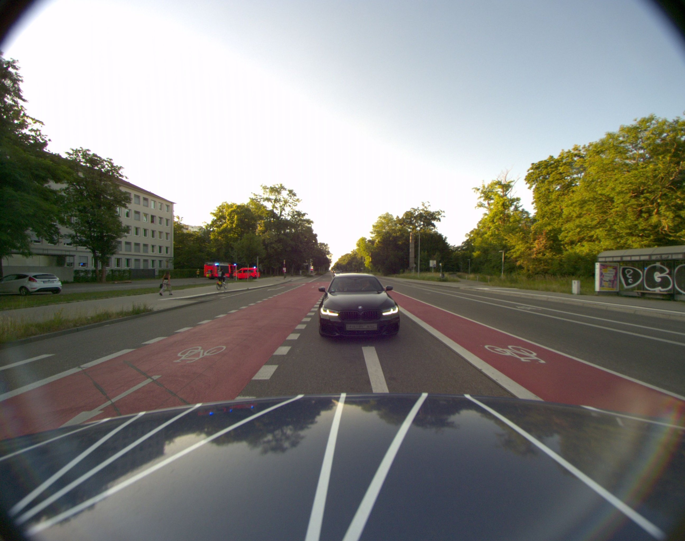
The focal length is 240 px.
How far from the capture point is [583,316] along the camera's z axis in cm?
939

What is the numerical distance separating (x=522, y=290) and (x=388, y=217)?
61510 millimetres

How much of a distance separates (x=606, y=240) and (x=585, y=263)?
9.18ft

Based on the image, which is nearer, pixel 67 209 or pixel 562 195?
pixel 67 209

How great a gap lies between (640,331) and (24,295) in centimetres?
3155

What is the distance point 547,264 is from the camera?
28965 millimetres

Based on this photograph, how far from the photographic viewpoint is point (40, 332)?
6266 millimetres

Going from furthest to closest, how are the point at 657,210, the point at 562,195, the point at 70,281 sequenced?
the point at 562,195, the point at 70,281, the point at 657,210

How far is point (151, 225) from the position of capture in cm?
5119

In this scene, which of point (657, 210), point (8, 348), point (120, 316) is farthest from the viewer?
point (657, 210)

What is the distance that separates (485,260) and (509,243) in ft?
104

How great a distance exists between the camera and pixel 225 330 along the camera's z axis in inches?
276

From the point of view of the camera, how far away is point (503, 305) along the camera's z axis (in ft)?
39.8

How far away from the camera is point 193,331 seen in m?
7.03

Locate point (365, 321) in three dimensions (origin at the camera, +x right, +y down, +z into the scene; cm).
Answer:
(45, 101, 503)

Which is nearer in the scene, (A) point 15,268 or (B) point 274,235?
(A) point 15,268

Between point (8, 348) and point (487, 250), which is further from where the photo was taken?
point (487, 250)

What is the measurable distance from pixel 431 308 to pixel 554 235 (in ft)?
98.8

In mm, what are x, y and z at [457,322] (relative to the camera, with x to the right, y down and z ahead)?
(3673, 1585, 7765)

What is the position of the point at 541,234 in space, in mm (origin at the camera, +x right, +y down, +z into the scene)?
(25155, -4866, 30534)

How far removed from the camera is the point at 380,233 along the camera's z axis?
3058 inches

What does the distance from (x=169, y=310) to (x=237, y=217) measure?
50.9 meters

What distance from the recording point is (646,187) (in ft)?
69.4
